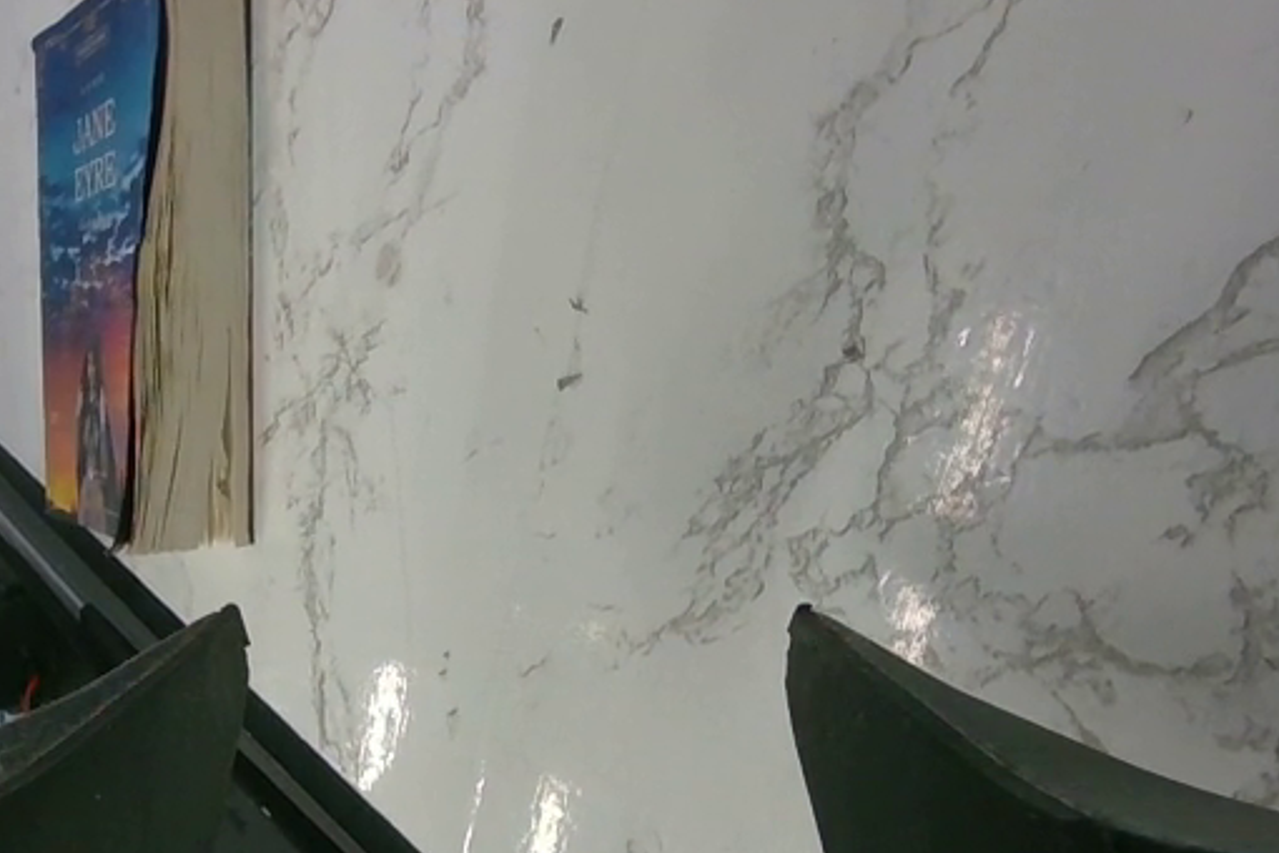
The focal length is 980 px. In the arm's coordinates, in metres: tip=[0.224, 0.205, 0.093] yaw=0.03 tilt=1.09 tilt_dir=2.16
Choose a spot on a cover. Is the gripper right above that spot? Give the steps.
Cover: pixel (99, 53)
Spot straight below the gripper: (793, 595)
Error right in the image ≈ -0.271 m
Error up in the image ≈ 0.188 m
Image right, in the arm's axes = (cos(yaw), sin(yaw)) = (cos(0.03), sin(0.03)) = (1.000, 0.030)
Image up, in the arm's axes = (-sin(yaw), cos(yaw)) = (-0.030, 1.000)
Move = error right · image right + error up · image up = -0.271 · (1.000, 0.030) + 0.188 · (-0.030, 1.000) = (-0.277, 0.180) m
New position = tip + move = (0.224, 0.205) + (-0.277, 0.180) = (-0.053, 0.385) m
Length of the move = √((-0.277)² + 0.180²) = 0.330 m
Lined up (within 0.02 m)? 0.330 ≥ 0.02, so no
